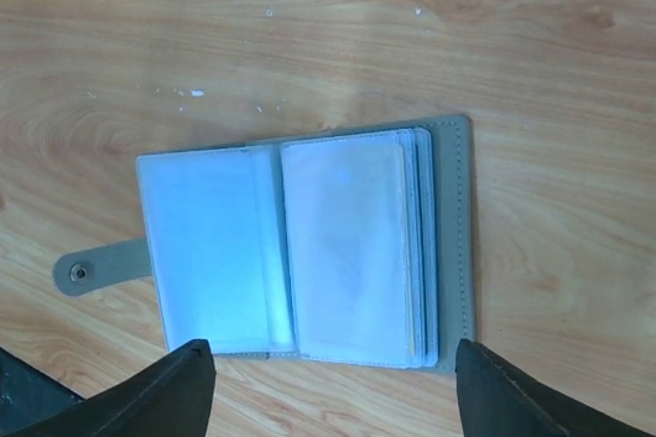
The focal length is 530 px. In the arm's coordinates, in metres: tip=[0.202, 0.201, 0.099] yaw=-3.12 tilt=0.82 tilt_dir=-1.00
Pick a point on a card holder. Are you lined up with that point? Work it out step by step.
Card holder: at (297, 249)
Spot straight below the gripper: (408, 302)
Offset right in the picture ≈ -0.052 m
Offset up in the picture ≈ 0.017 m
Picture right, in the arm's axes = (cos(yaw), sin(yaw)) = (cos(-3.12), sin(-3.12)) = (-1.000, -0.022)
Picture up, in the arm's axes = (-sin(yaw), cos(yaw)) = (0.022, -1.000)
Move = offset right × picture right + offset up × picture up = -0.052 × (-1.000, -0.022) + 0.017 × (0.022, -1.000) = (0.052, -0.016) m
Goal = tip + move = (0.202, 0.201) + (0.052, -0.016) = (0.254, 0.185) m
Length of the move = √(0.052² + (-0.016)²) = 0.054 m
Lined up (within 0.02 m)? 0.054 ≥ 0.02, so no
